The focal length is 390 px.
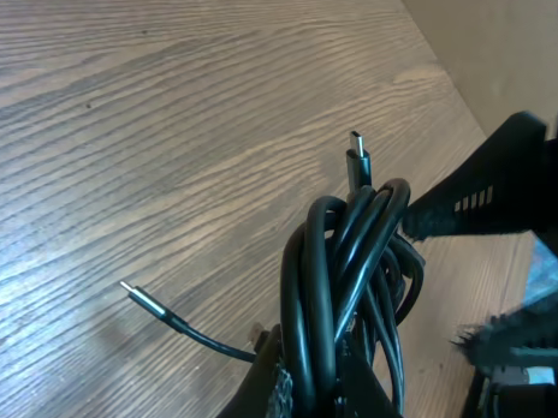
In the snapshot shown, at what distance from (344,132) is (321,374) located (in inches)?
17.10

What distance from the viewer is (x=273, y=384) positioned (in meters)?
0.066

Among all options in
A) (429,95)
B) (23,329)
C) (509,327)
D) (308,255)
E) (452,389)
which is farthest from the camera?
(429,95)

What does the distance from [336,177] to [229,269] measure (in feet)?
0.600

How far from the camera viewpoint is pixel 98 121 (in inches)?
11.72

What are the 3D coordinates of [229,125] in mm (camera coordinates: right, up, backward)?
(-46, 78, -373)

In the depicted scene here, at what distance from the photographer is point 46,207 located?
256 millimetres

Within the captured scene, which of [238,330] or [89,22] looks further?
[89,22]

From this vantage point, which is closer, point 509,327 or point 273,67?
point 509,327

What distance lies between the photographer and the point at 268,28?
18.41 inches

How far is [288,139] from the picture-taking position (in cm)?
41.4

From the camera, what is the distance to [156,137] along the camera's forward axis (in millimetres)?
322

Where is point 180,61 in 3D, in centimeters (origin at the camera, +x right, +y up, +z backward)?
(-8.9, 13.5, -36.7)

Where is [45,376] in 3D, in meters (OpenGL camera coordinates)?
(-0.126, -0.091, -0.224)

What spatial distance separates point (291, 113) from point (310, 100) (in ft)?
0.150

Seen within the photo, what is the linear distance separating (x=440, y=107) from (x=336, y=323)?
0.717 metres

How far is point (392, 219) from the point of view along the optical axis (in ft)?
0.342

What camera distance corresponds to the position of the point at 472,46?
2.447 ft

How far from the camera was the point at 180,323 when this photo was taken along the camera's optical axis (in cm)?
27.4

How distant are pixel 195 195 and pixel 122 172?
5.7 centimetres

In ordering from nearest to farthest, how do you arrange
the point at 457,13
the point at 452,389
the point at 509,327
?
the point at 509,327, the point at 452,389, the point at 457,13

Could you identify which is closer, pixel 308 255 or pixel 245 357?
pixel 308 255

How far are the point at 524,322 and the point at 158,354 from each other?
0.219 meters
